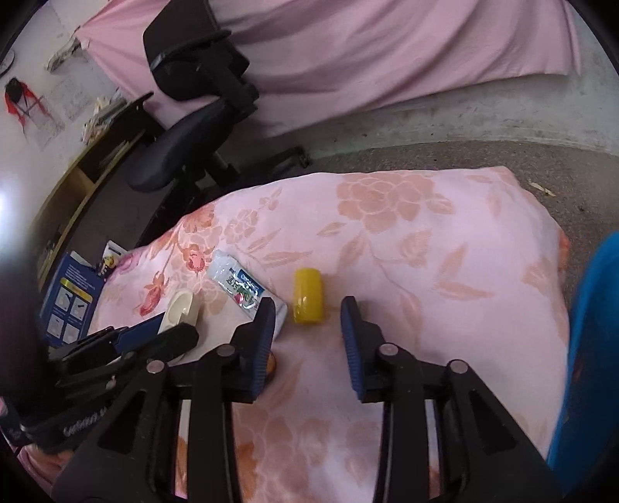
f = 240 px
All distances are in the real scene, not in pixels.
Operator: How far is it from the spot at (419, 88) over to the spot at (254, 146)? Round it. Say it as you would aloud.
Robot: seventy-eight centimetres
Operator: From the camera, how far is the spot at (299, 233)? Round it. Say it as you would aloud.
Robot: fifteen centimetres
Operator: Can you tell how much farther the camera is from the spot at (145, 118) than from the spot at (419, 88)? Round it. Say it as you would aloud.
Robot: eleven centimetres
Operator: Give me the range from the camera to the spot at (216, 97). Round it. Say it as you would aloud.
Robot: seventy-six centimetres
Operator: For this image, determine the depth of the spot at (254, 146). Round it. Say it as you would aloud.
Robot: one hundred six centimetres
